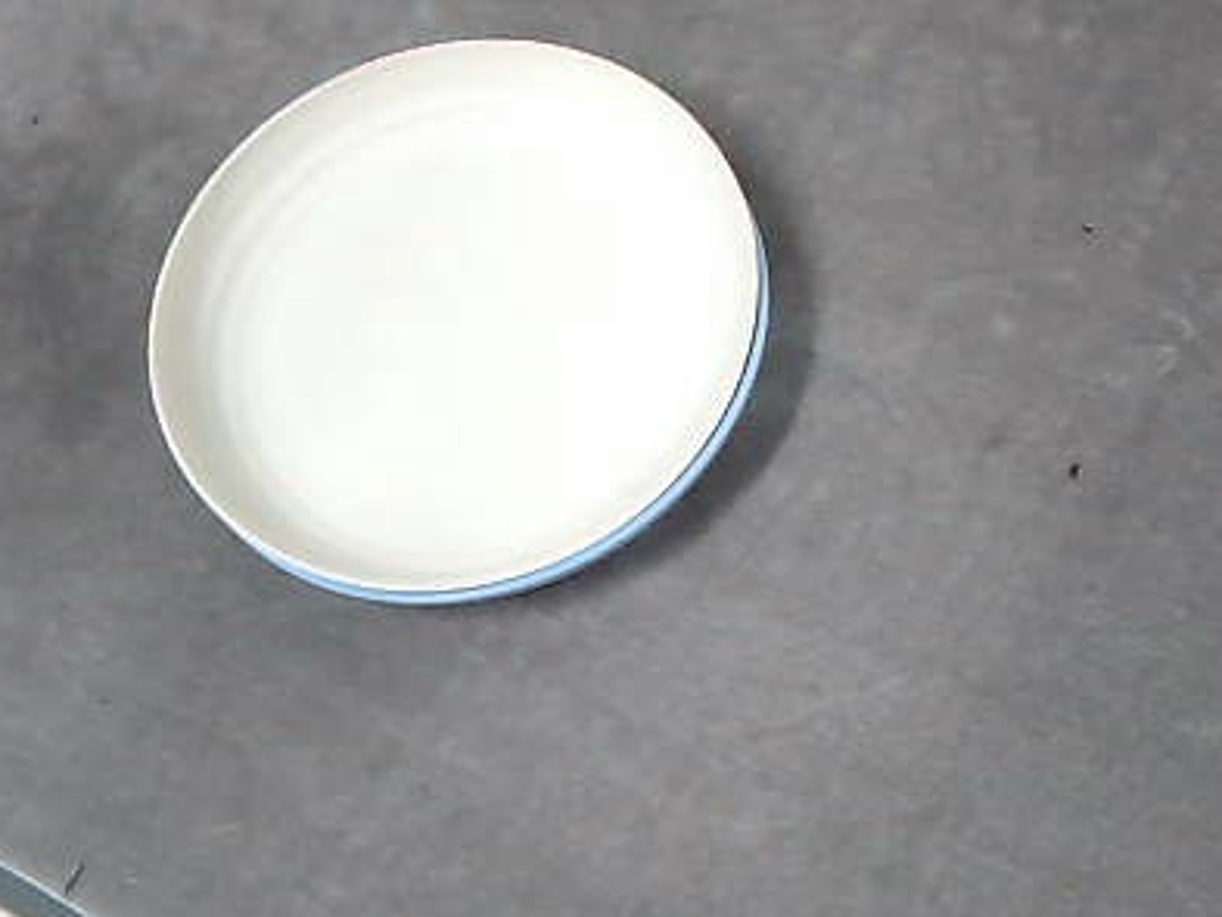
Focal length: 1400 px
Width-wise, the white plate comes in at 20 centimeters.
The z-distance from the camera to the white plate is 48 centimeters.
